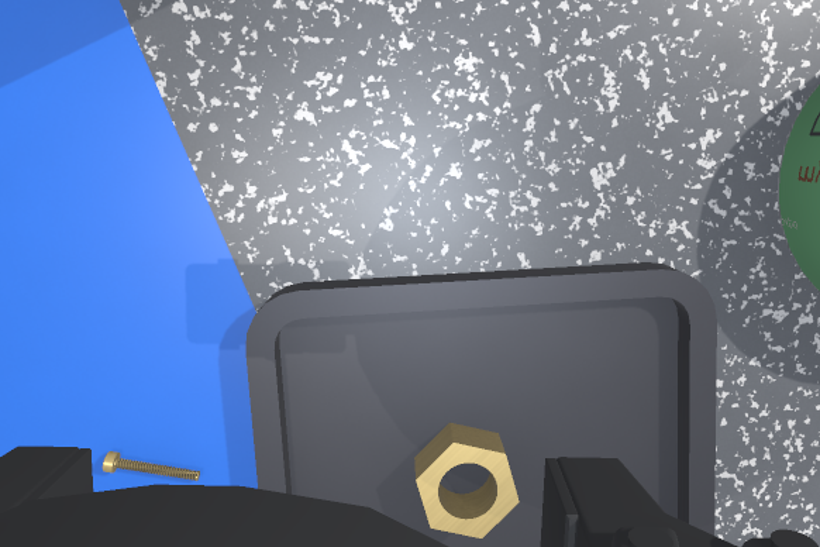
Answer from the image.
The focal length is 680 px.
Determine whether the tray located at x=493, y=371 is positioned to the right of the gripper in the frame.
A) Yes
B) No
A

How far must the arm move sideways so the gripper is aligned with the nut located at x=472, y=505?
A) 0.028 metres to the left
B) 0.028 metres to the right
B

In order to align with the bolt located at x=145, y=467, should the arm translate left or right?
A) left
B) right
A

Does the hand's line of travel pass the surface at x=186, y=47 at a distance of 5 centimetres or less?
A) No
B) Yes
A

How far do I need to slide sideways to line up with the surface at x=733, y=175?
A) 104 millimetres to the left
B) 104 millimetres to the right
B

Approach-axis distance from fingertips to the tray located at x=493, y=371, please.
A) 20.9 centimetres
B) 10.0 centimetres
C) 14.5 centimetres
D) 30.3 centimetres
B

